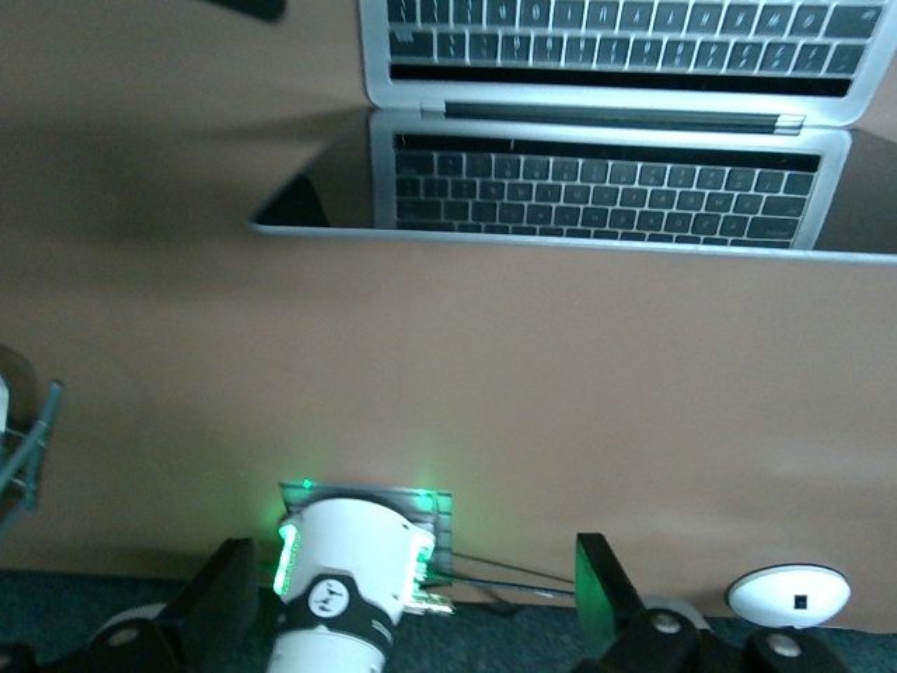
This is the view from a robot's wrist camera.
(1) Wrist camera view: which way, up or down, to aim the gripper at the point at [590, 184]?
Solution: In the picture, up.
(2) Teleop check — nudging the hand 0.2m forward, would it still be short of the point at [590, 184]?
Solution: no
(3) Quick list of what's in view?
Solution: An open laptop with its keyboard reflected in the screen, a white cylindrical device with green lights, a white oval object, black gripper parts, a bluish-grey frame-like item at the left and some thin cables.
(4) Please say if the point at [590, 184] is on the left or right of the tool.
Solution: That's right.
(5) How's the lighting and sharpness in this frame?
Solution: It's dim and a bit soft and grainy, with a green glow near the bottom.
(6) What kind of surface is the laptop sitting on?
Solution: It's on a plain tan or brownish tabletop.
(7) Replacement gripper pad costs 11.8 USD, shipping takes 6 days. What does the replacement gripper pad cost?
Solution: 11.8 USD
